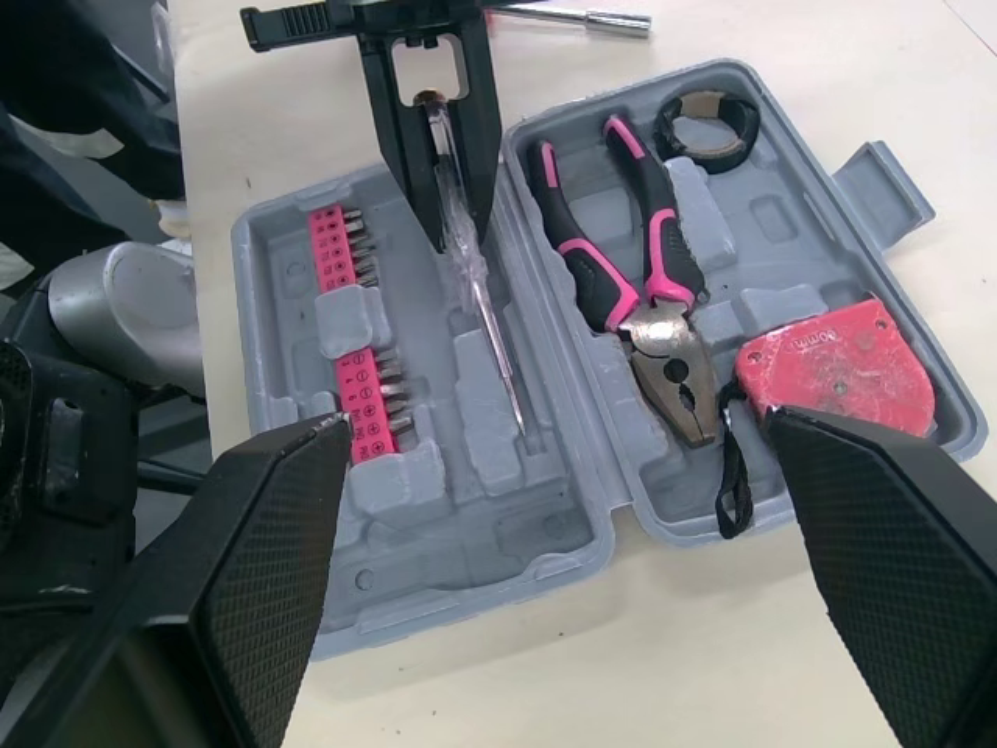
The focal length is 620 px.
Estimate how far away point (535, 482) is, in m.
0.220
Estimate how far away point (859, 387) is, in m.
0.212
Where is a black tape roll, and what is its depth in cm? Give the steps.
Position in the image: (701, 105)
Edge pixels: (656, 117), (754, 142)
Size in the image = sqrt((754 - 656)^2 + (142 - 117)^2) = 101 px
Physical size ≈ 4.4 cm
Depth = focal length * physical size / size in the image = 620 * 4.4 / 101 = 27.0 cm
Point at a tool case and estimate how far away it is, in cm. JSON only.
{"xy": [483, 518], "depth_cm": 22.2}
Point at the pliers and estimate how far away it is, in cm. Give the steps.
Position in the image: (670, 359)
Edge pixels: (579, 307), (697, 266)
Size in the image = sqrt((697 - 579)^2 + (307 - 266)^2) = 125 px
Physical size ≈ 4.8 cm
Depth = focal length * physical size / size in the image = 620 * 4.8 / 125 = 23.8 cm
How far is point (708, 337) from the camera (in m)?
0.235
